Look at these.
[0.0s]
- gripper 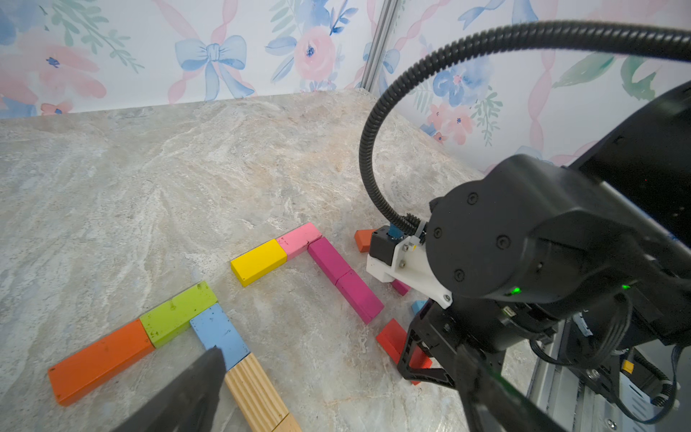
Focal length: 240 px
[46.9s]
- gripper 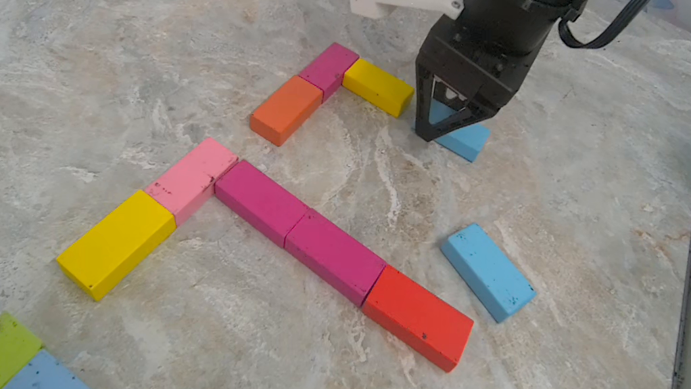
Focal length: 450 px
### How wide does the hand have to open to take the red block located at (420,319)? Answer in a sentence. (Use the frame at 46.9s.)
The span of the red block located at (420,319) from edge to edge is 3.1 cm.

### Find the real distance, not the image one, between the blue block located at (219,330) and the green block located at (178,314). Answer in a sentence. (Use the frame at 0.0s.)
The actual distance between the blue block located at (219,330) and the green block located at (178,314) is close to 4.2 cm.

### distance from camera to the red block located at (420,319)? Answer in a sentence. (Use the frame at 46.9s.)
In camera coordinates, the red block located at (420,319) has a depth of 26.5 cm.

